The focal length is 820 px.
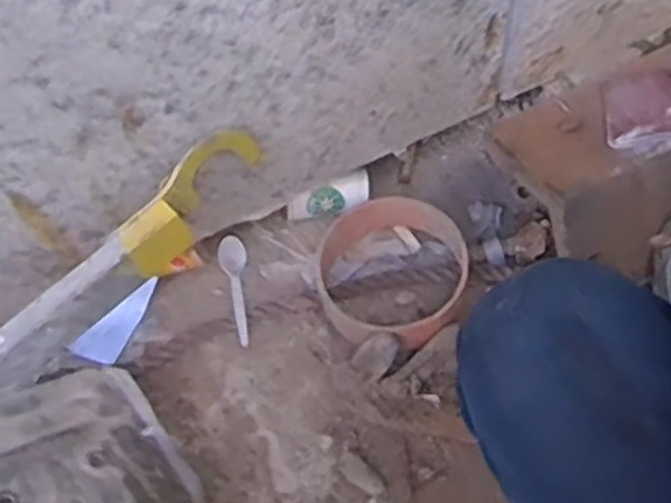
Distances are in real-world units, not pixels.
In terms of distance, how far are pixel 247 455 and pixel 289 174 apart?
0.29 metres

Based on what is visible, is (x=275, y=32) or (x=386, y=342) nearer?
(x=275, y=32)

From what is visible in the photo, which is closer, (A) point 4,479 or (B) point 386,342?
(A) point 4,479

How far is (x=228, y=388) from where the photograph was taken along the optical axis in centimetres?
88.4

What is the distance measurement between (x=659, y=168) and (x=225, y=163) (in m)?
0.41

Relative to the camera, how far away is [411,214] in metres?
0.92

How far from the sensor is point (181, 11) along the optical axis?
0.58 meters

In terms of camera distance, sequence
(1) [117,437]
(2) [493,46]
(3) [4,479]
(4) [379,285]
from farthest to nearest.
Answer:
(4) [379,285] → (2) [493,46] → (1) [117,437] → (3) [4,479]

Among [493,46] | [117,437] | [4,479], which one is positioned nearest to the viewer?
[4,479]

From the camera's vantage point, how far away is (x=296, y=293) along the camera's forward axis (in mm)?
934

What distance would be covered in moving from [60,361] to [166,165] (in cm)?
32.9

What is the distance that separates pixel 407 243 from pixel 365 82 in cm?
24.8

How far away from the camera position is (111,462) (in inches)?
27.07

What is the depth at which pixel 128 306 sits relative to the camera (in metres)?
0.93

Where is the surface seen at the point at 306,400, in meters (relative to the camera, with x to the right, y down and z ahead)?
(-0.030, 0.157, 0.873)

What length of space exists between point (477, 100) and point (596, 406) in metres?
0.52

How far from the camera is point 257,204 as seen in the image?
0.85 meters

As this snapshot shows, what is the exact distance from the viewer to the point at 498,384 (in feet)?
1.44

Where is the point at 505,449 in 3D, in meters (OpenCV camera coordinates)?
(0.092, 0.107, 0.443)

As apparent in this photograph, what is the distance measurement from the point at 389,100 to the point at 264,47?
0.18 meters

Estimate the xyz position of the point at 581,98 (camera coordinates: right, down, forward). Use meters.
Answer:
(0.261, -0.162, 0.863)

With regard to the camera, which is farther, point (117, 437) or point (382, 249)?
point (382, 249)

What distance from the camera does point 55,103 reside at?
599mm
